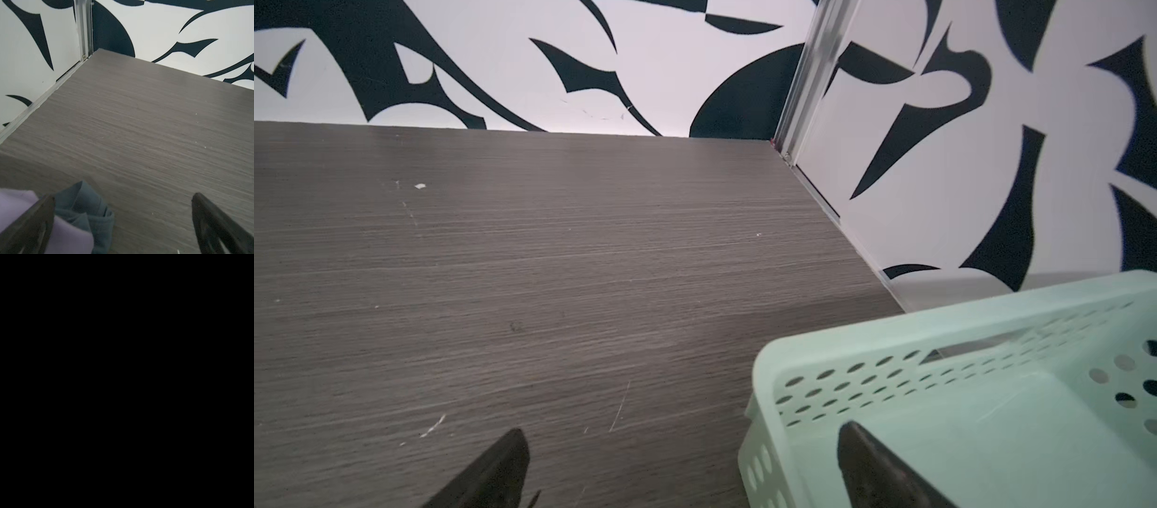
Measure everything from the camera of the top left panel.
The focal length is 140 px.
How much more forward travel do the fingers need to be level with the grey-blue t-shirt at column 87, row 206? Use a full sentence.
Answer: In the gripper's forward direction, the gap from the tips to the grey-blue t-shirt at column 87, row 206 measures 31 mm.
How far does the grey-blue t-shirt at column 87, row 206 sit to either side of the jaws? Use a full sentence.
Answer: The left-right offset of the grey-blue t-shirt at column 87, row 206 with respect to the end effector is 33 mm to the left.
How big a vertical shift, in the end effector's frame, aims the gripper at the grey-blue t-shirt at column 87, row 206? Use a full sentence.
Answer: For the arm to point straight at the grey-blue t-shirt at column 87, row 206, its up/down shift in the gripper's own frame is 47 mm down.
